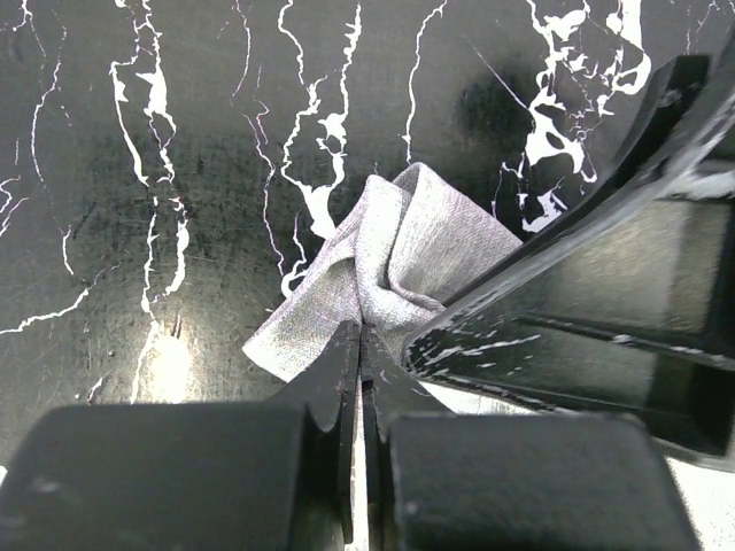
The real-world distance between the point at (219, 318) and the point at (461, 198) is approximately 99 millimeters.
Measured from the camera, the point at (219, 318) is 168 millimeters away.
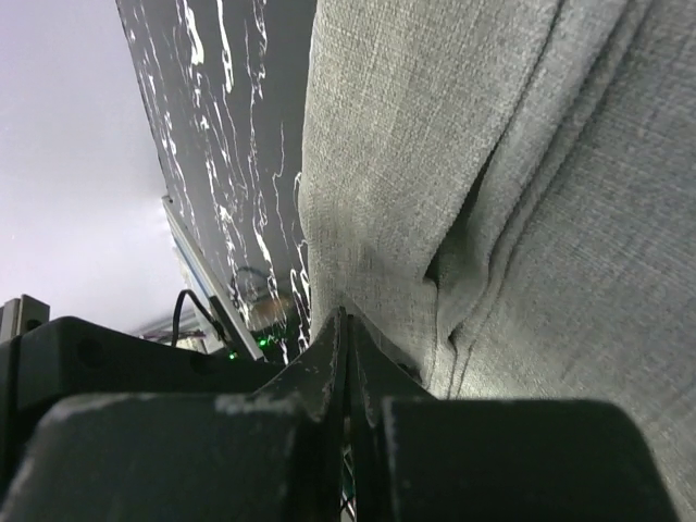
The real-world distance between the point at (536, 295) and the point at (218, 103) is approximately 240 millimeters.
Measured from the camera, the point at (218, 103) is 273 millimeters away.
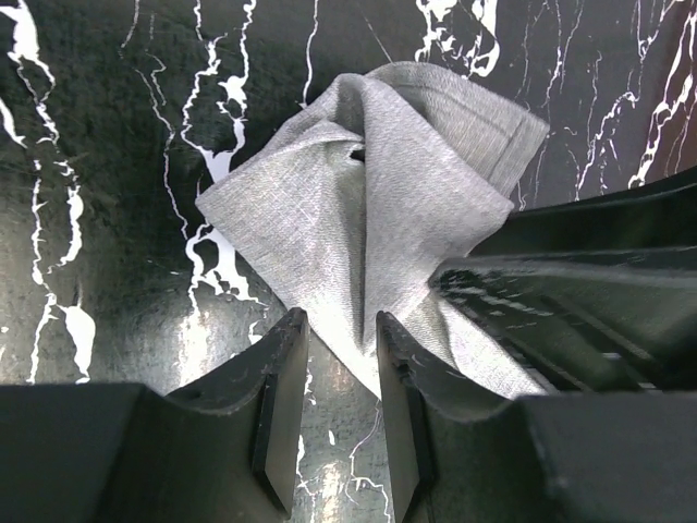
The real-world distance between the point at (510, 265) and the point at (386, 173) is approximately 58 millimeters.
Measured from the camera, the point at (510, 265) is 133 millimeters away.
